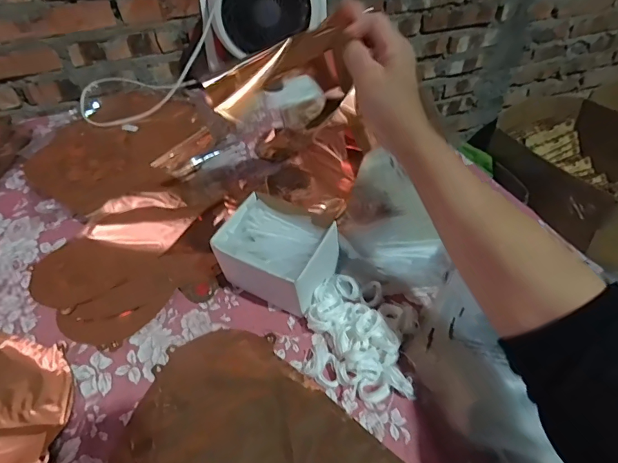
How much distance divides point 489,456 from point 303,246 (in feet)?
0.87

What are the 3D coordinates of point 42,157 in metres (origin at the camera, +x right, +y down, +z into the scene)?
(-0.442, -0.123, 0.700)

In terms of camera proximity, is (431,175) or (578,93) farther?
(578,93)

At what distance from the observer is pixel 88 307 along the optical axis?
1.654ft

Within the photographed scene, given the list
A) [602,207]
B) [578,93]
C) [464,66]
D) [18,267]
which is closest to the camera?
[18,267]

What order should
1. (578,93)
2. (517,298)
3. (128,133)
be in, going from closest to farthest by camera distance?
(517,298) → (128,133) → (578,93)

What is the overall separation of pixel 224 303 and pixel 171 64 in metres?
0.67

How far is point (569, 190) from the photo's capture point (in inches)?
39.76

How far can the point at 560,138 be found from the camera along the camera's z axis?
1.40 m

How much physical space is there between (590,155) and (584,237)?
18.15 inches

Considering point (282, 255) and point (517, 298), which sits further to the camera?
point (282, 255)

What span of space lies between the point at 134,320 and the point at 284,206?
218mm

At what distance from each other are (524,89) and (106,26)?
1.23 m

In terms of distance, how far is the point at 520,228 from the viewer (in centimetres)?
32.1

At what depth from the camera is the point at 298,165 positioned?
0.68 m

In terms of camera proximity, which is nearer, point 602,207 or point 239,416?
point 239,416

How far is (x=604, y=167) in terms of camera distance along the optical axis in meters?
1.35

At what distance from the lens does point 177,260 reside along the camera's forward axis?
1.771ft

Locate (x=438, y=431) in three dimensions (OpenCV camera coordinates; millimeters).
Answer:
(120, 184, 390)

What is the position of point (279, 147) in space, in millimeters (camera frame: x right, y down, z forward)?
(-51, -147, 737)

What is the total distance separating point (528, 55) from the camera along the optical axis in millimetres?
1291

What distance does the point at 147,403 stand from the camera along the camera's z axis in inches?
16.37

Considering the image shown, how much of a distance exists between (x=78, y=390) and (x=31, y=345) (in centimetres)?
8.8
